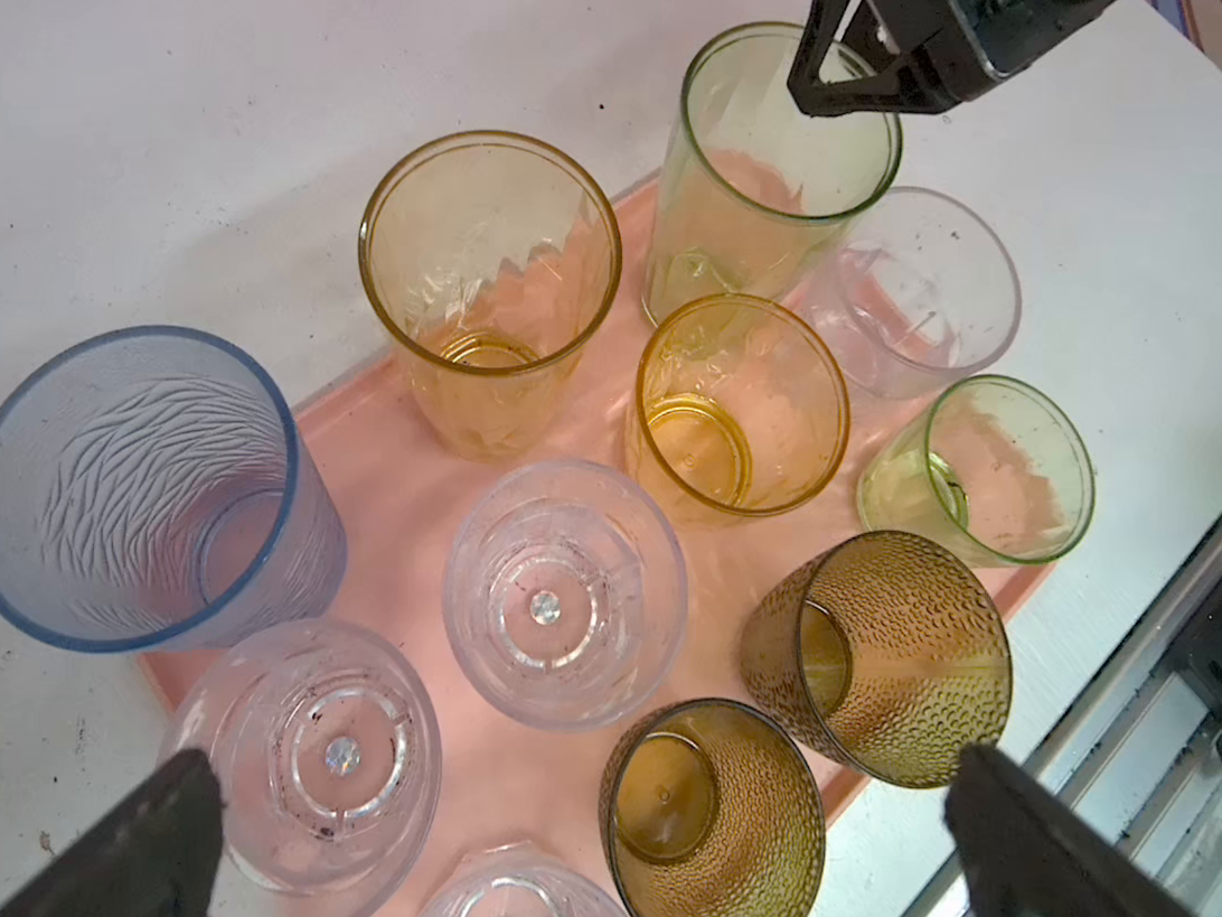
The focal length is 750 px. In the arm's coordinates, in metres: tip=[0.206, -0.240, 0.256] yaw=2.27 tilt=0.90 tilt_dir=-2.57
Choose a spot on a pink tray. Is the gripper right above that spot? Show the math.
Pink tray: pixel (506, 793)
Going straight down, the gripper lands at: (495, 751)
Offset right in the image: about 0.005 m
Offset up in the image: about -0.014 m
Image right, in the arm's axes = (cos(yaw), sin(yaw)) = (cos(2.27), sin(2.27)) = (-0.644, 0.765)
Image up, in the arm's axes = (-sin(yaw), cos(yaw)) = (-0.765, -0.644)
Move = offset right * image right + offset up * image up = 0.005 * (-0.644, 0.765) + (-0.014) * (-0.765, -0.644) = (0.007, 0.013) m
Target = tip + move = (0.206, -0.240) + (0.007, 0.013) = (0.213, -0.227) m
Length of the move = sqrt(0.007^2 + 0.013^2) = 0.015 m
Lined up (within 0.02 m)? 0.015 < 0.02, so yes
